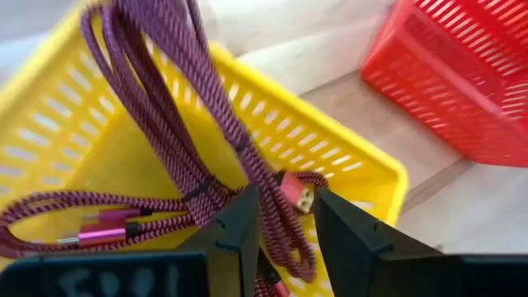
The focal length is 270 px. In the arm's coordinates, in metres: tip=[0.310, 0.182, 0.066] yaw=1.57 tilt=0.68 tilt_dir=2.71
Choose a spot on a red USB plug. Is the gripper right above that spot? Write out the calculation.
Red USB plug: at (295, 191)
Spot straight below the gripper: (275, 200)
Error right in the image: about 0.012 m
Error up in the image: about 0.005 m
Image right, in the arm's axes = (cos(yaw), sin(yaw)) = (cos(1.57), sin(1.57)) = (0.001, 1.000)
Image up, in the arm's axes = (-sin(yaw), cos(yaw)) = (-1.000, 0.001)
Move = error right * image right + error up * image up = 0.012 * (0.001, 1.000) + 0.005 * (-1.000, 0.001) = (-0.005, 0.012) m
New position = tip + move = (0.310, 0.182) + (-0.005, 0.012) = (0.305, 0.194) m
Distance to move = sqrt((-0.005)^2 + 0.012^2) = 0.013 m
Lined up (within 0.02 m)? 0.013 < 0.02, so yes
